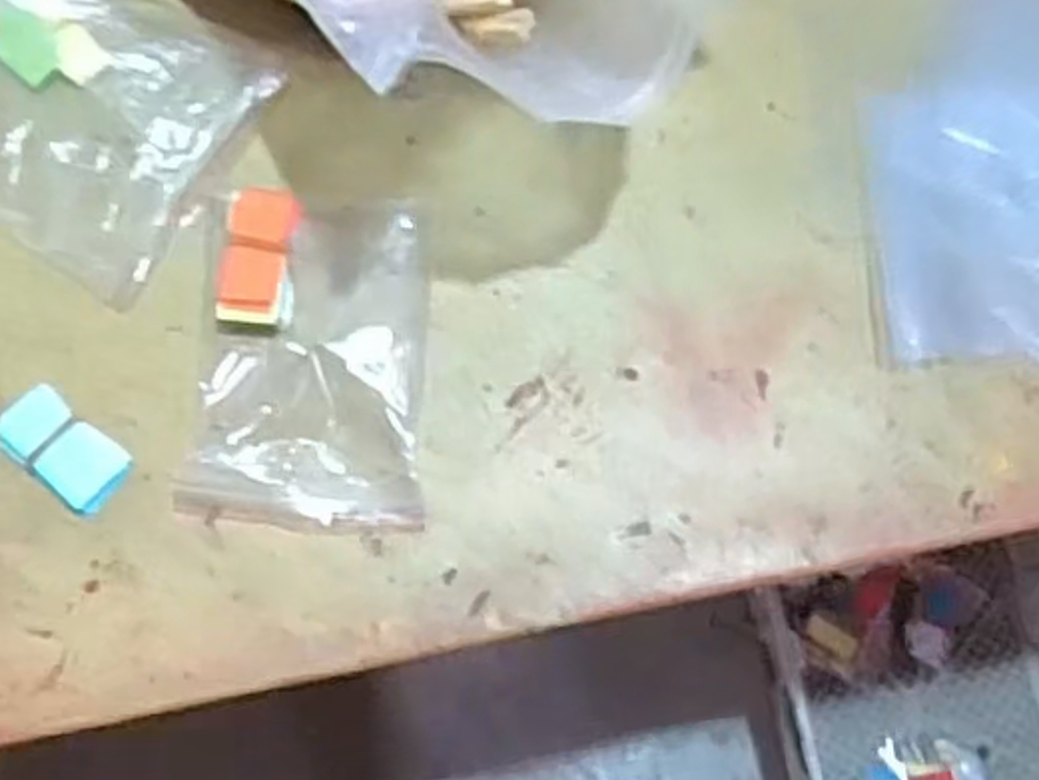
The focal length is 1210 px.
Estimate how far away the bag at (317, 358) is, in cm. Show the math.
Edges: (287, 200), (287, 526)
Real size ≈ 16.4 cm
Apparent size = 526 - 200 = 326 px
Depth = focal length × real size / apparent size = 1210 × 16.4 / 326 = 60.9 cm
